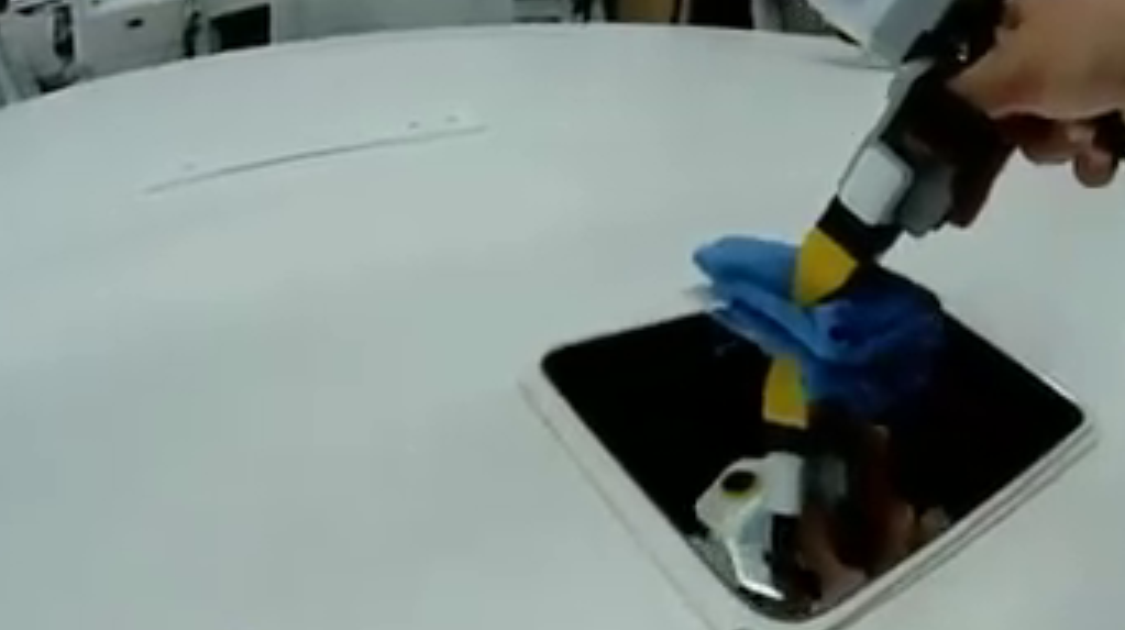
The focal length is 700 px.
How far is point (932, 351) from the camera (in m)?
0.330
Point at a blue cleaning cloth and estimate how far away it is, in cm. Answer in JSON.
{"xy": [866, 347], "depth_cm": 30.9}
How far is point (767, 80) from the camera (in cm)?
93.4
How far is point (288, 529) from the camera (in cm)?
21.1
